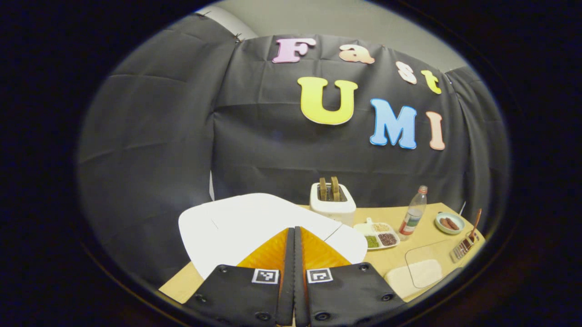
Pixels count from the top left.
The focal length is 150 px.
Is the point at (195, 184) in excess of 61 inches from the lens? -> no
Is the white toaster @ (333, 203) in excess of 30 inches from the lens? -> no
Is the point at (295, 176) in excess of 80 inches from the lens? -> no
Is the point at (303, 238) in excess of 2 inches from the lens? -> yes
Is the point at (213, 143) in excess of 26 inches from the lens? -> yes
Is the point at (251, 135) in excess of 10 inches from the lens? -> yes
